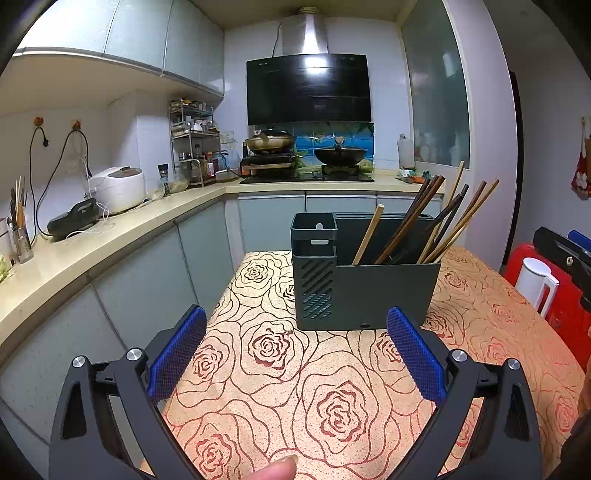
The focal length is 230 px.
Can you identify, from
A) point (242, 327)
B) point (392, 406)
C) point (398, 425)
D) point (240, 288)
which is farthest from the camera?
point (240, 288)

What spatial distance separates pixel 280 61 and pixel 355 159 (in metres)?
0.899

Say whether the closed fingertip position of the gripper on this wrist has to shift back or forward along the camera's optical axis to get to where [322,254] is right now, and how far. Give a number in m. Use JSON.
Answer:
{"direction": "forward", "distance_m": 0.156}

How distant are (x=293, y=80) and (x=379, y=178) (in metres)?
0.888

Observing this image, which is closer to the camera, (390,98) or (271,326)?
(271,326)

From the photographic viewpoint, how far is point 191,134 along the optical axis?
119.8 cm

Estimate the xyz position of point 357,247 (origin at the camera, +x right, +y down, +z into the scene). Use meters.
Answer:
(0.089, 0.004, 0.316)

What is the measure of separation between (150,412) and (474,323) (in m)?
0.437

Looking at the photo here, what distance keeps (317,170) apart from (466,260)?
1185 millimetres

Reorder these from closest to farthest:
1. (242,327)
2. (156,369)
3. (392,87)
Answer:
(156,369) < (242,327) < (392,87)

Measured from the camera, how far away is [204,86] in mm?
1156

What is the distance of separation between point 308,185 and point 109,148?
1185 mm

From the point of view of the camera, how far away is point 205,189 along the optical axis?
1176mm

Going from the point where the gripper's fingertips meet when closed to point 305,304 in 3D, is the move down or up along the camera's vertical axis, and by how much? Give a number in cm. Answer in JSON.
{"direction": "down", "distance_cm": 4.9}

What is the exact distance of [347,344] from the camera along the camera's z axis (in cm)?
29.9

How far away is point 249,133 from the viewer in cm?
155.3

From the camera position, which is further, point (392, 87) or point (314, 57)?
point (392, 87)

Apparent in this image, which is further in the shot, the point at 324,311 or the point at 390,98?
the point at 390,98

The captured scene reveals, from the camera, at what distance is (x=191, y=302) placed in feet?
2.841

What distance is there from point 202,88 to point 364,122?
1.104 metres

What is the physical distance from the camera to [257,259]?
1.895ft

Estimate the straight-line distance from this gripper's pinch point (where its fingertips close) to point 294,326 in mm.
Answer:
233

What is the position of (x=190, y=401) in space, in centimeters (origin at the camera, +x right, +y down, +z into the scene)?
(-12.7, 19.1, 20.8)

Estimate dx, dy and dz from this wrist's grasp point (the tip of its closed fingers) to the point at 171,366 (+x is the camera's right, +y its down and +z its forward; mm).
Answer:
(-48, 12, -60)

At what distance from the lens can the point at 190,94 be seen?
1149 millimetres

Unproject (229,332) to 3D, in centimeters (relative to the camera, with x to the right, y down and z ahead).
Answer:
(-10.4, 13.9, 33.3)

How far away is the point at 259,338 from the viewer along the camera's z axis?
32.2cm
